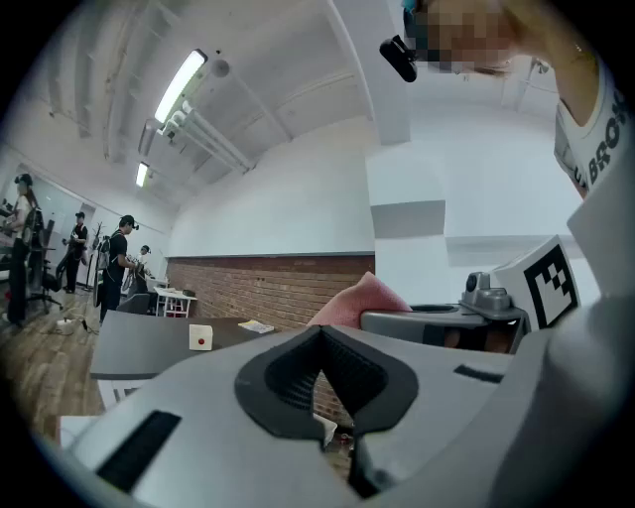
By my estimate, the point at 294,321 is 1.19 m from the camera.
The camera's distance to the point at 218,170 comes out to 2.54 m.
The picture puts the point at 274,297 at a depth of 1.35 m.
